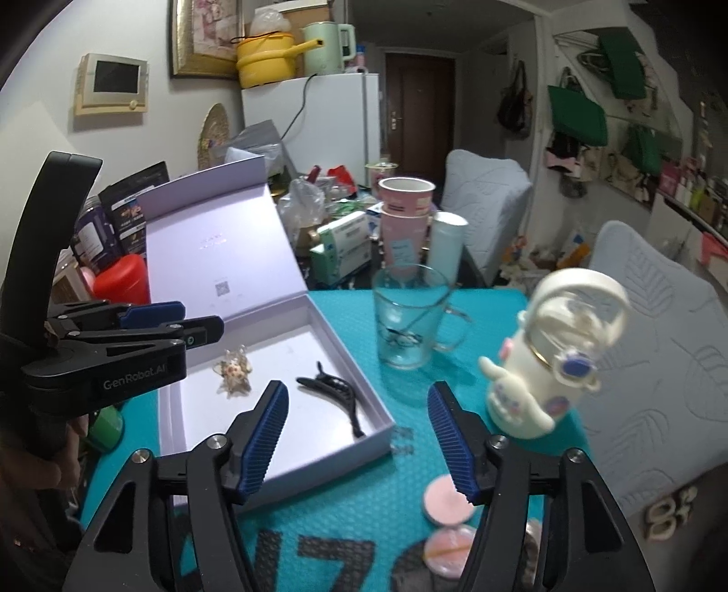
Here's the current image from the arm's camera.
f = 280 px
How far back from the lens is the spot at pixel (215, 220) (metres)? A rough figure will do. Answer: 0.38 m
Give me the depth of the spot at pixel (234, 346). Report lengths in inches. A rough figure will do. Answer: 14 in
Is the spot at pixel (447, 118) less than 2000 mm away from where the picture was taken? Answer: no
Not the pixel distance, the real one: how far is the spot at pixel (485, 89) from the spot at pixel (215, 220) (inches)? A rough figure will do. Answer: 122 in
